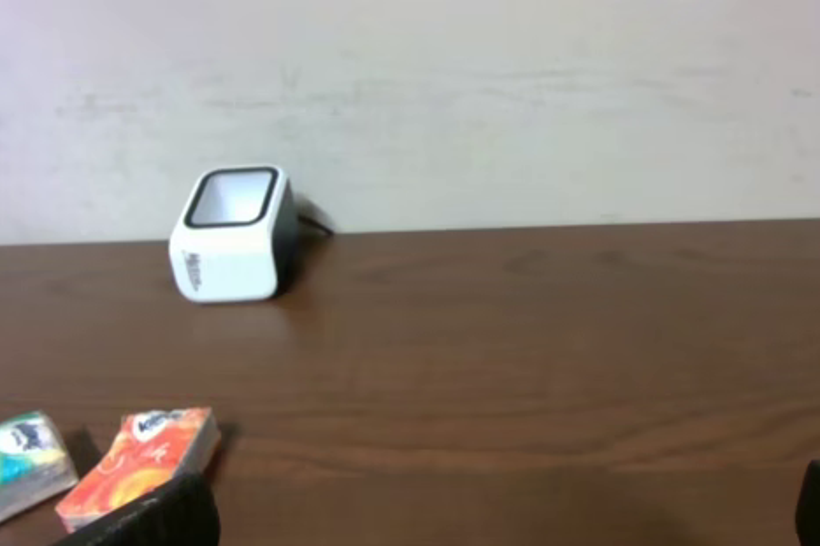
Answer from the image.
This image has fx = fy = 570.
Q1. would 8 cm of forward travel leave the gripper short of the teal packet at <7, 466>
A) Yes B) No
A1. A)

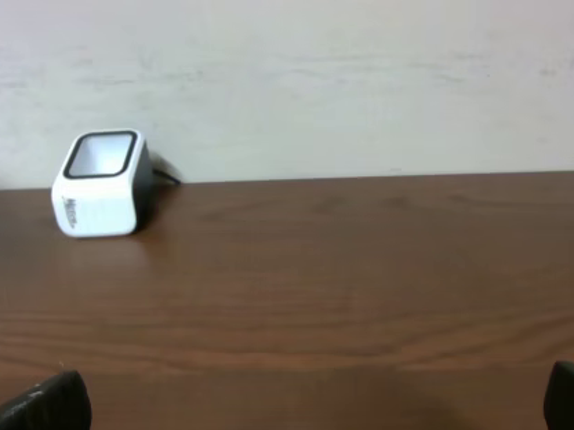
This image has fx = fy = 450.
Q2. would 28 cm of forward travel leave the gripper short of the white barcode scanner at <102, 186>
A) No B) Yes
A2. B)

